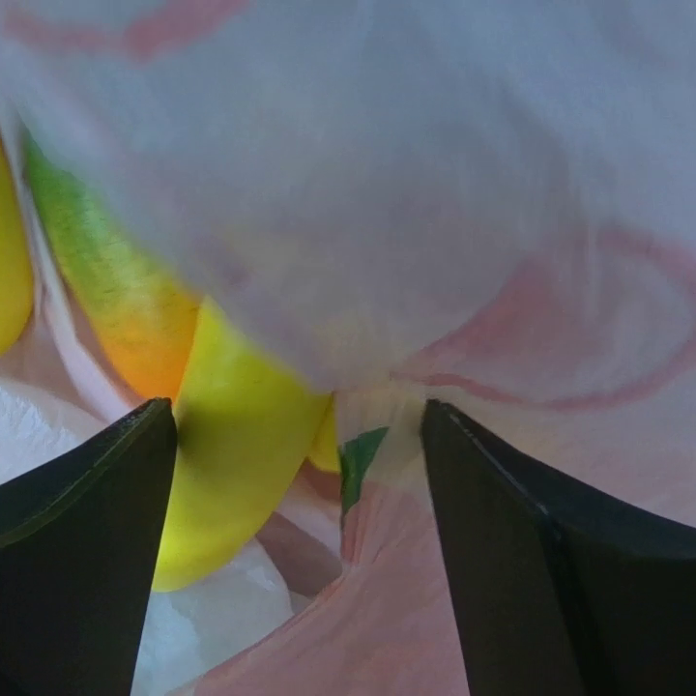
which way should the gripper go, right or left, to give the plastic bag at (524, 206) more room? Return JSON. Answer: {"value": "left"}
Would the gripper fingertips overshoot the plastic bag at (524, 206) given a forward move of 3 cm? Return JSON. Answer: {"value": false}
